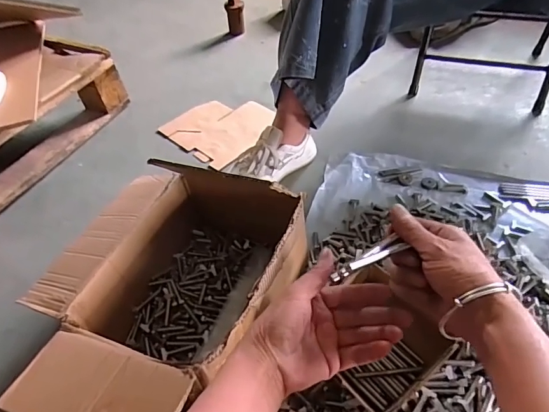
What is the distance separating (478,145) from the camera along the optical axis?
1.05 metres

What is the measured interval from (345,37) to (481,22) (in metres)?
0.88

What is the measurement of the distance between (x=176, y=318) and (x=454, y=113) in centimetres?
88.6

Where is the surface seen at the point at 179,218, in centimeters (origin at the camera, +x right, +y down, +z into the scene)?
(-18.2, 2.3, 79.7)

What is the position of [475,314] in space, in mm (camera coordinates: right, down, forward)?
(151, 82, 321)

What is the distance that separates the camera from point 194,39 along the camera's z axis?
155.6 cm

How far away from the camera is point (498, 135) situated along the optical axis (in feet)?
3.49

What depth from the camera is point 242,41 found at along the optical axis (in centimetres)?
147.5

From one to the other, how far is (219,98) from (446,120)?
2.097 feet

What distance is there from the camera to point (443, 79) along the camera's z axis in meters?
1.21

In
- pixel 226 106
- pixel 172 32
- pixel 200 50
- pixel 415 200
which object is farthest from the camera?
pixel 172 32

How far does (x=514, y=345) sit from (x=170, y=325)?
54.2 centimetres

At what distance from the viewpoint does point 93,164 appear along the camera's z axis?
1.06 m

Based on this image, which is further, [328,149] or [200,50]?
[200,50]

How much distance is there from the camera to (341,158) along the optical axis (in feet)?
3.35

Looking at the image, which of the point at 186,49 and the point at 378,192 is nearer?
the point at 378,192

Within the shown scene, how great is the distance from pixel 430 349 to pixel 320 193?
442mm

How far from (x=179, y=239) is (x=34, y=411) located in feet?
1.26

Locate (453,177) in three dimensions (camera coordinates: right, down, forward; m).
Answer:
(0.401, -0.062, 0.959)

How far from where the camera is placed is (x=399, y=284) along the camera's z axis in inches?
15.06

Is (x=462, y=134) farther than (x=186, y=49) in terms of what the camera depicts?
No

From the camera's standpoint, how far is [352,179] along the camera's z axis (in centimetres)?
96.7

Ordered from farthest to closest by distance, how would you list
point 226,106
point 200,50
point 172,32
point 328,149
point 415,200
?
point 172,32
point 200,50
point 226,106
point 328,149
point 415,200
